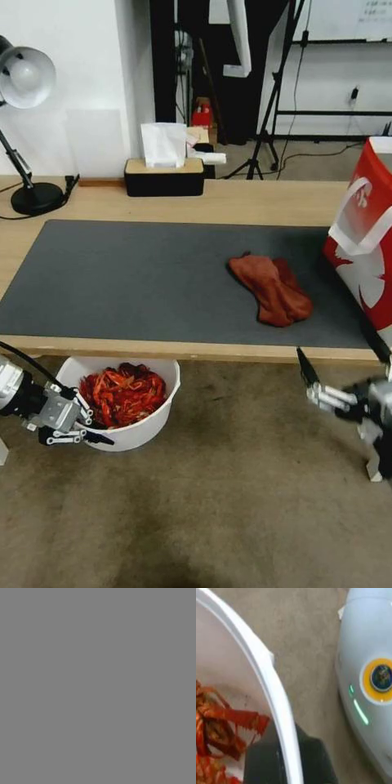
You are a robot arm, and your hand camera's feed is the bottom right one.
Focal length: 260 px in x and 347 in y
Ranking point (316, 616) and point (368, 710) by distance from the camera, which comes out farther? point (316, 616)
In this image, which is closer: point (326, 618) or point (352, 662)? point (352, 662)
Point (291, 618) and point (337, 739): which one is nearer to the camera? point (337, 739)
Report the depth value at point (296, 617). 104.3 centimetres
